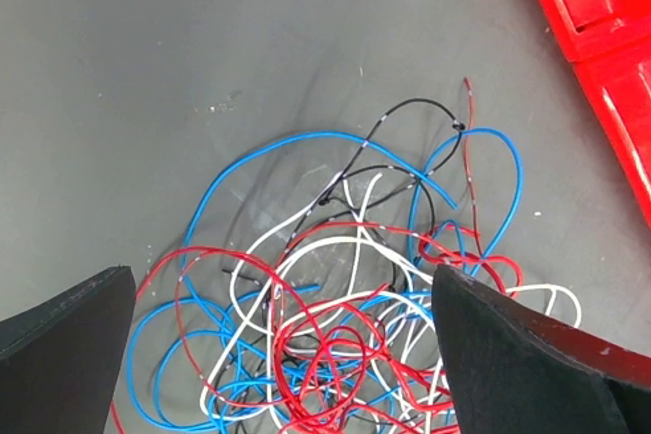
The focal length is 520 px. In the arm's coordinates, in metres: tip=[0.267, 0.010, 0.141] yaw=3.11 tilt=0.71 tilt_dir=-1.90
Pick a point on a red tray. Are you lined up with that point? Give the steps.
Red tray: at (637, 20)
Where the gripper would land if it went straight down: (222, 203)
Error right in the image ≈ 0.190 m
Error up in the image ≈ 0.089 m
Image right, in the arm's axes = (cos(yaw), sin(yaw)) = (cos(3.11), sin(3.11)) = (-1.000, 0.032)
Image up, in the arm's axes = (-sin(yaw), cos(yaw)) = (-0.032, -1.000)
Move = error right · image right + error up · image up = 0.190 · (-1.000, 0.032) + 0.089 · (-0.032, -1.000) = (-0.193, -0.083) m
Target = tip + move = (0.267, 0.010) + (-0.193, -0.083) = (0.074, -0.073) m
Distance to move = √((-0.193)² + (-0.083)²) = 0.210 m
Lined up (within 0.02 m)? 0.210 ≥ 0.02, so no
